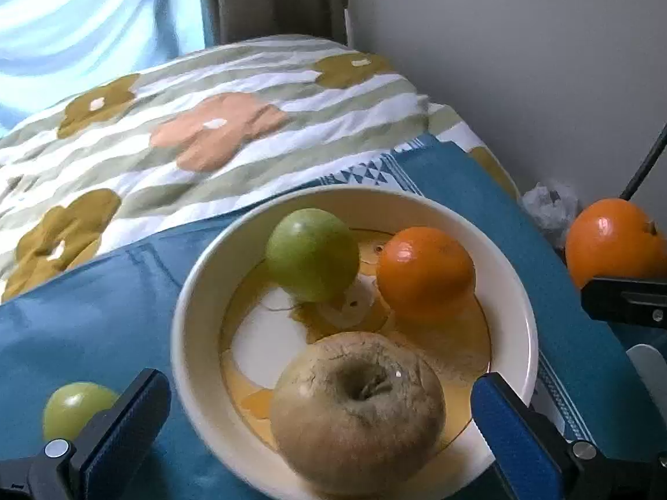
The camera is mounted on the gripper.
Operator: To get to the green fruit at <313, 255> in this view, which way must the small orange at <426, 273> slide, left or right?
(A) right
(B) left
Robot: B
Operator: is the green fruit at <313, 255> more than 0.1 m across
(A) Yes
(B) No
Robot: B
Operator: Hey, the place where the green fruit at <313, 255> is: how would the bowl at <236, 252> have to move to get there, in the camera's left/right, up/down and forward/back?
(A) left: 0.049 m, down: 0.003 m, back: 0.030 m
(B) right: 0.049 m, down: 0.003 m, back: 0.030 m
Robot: B
